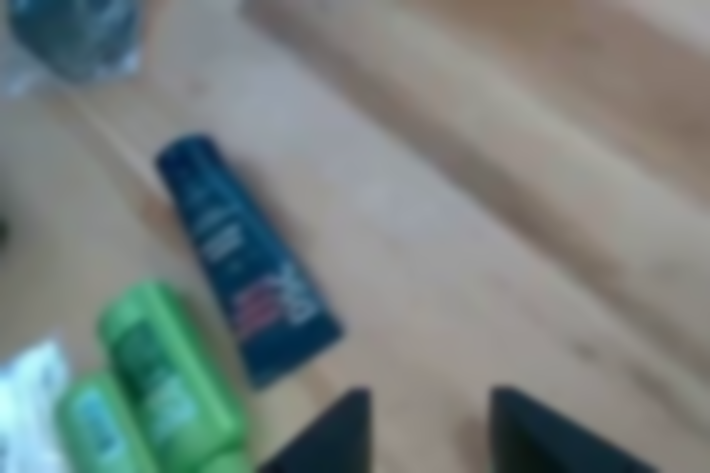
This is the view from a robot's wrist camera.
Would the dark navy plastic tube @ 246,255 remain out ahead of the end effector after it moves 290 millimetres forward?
No.
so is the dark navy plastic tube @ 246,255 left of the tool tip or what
Yes.
